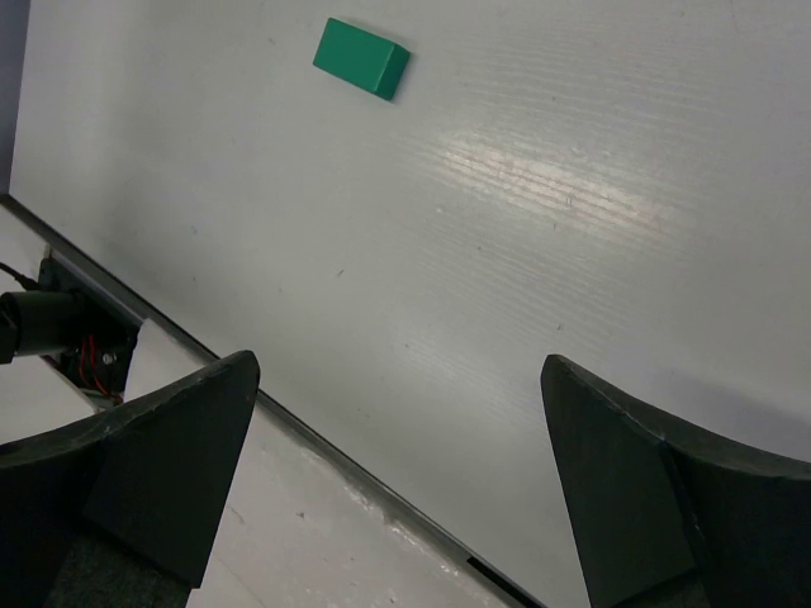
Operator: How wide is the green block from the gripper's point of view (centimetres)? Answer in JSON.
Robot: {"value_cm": 2.9}
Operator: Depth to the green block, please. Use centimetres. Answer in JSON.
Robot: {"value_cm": 29.1}
